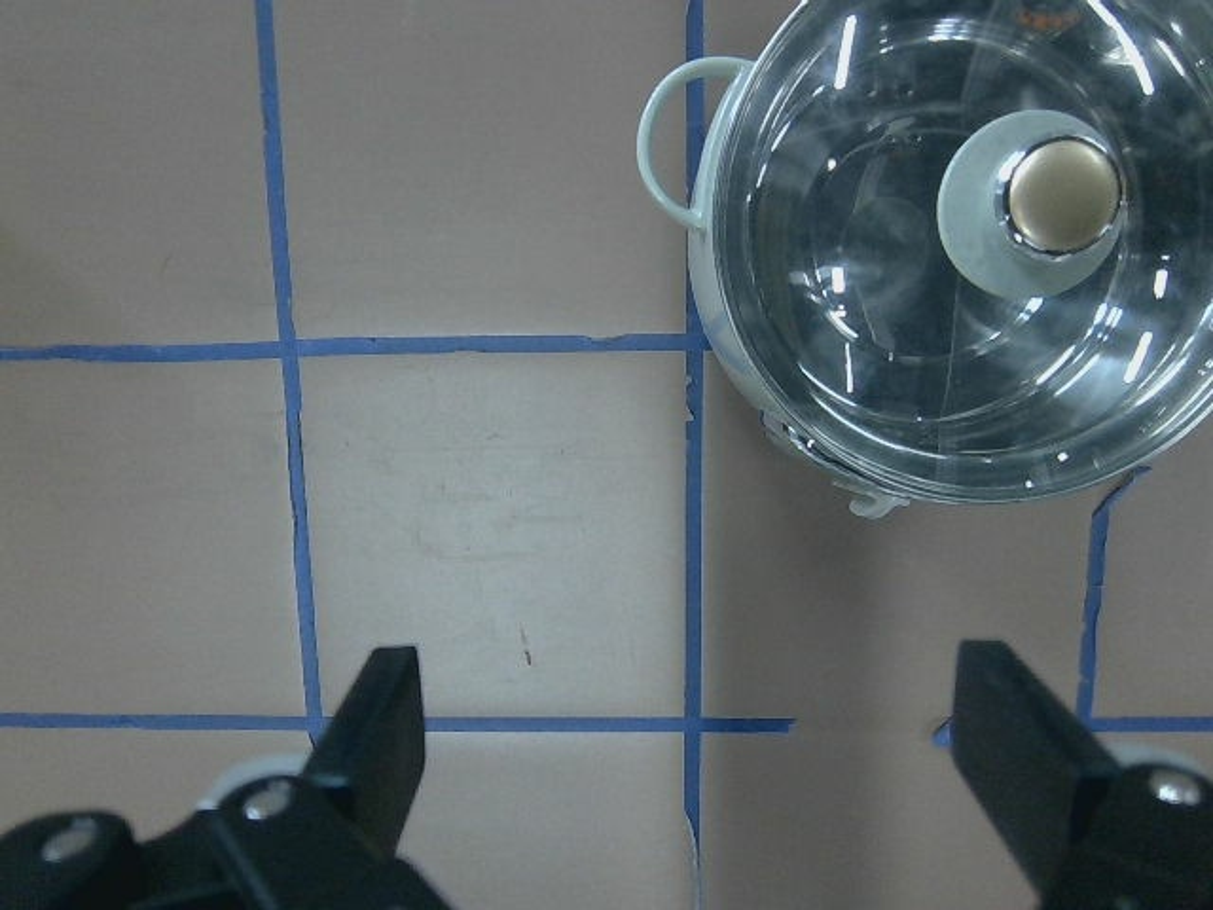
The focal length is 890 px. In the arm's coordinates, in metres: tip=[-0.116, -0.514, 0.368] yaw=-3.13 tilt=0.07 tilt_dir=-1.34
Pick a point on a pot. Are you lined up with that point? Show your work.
Pot: at (944, 218)
Where the gripper would land: (666, 432)
Offset right in the image ~ 0.105 m
Offset up in the image ~ 0.101 m
Image right, in the arm's axes = (cos(yaw), sin(yaw)) = (cos(-3.13), sin(-3.13)) = (-1.000, -0.012)
Image up, in the arm's axes = (-sin(yaw), cos(yaw)) = (0.012, -1.000)
Move = offset right * image right + offset up * image up = 0.105 * (-1.000, -0.012) + 0.101 * (0.012, -1.000) = (-0.104, -0.102) m
Target = tip + move = (-0.116, -0.514) + (-0.104, -0.102) = (-0.220, -0.616) m
Length of the move = sqrt((-0.104)**2 + (-0.102)**2) = 0.146 m
Lined up (within 0.02 m)? 0.146 >= 0.02, so no
